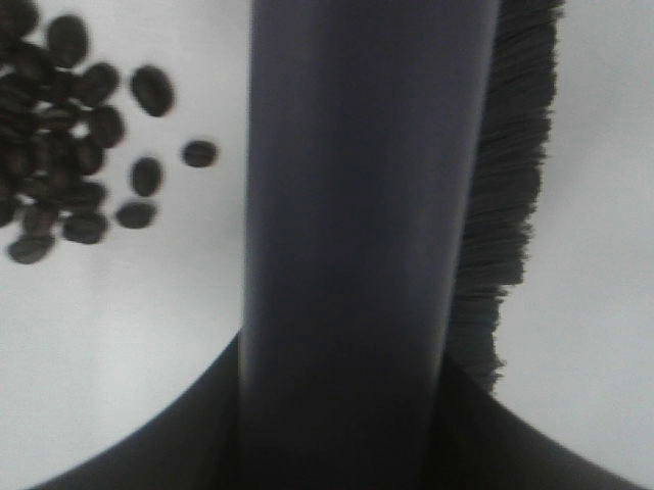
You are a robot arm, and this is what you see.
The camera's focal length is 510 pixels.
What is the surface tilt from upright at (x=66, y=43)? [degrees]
84
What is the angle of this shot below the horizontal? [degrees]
65
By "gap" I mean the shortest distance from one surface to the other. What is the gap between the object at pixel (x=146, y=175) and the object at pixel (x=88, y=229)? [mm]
12
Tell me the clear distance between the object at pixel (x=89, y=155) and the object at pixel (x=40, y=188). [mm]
8
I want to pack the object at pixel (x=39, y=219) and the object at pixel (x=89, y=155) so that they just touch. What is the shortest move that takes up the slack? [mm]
12
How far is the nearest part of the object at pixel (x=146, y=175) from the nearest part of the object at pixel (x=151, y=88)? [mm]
11
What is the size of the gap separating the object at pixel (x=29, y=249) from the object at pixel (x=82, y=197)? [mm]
10
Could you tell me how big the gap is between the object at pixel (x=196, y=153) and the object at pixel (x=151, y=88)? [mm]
9
